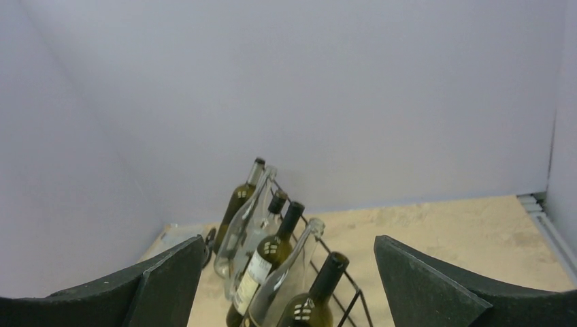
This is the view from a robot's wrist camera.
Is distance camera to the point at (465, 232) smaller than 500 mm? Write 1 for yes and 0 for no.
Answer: 0
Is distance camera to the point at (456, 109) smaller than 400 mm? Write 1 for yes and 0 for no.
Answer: 0
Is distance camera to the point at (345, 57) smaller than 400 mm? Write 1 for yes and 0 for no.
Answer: 0
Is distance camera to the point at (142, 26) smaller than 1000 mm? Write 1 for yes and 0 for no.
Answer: 1
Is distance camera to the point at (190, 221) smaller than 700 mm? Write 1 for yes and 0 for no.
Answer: 0
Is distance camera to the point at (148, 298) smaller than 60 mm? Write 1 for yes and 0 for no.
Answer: 0
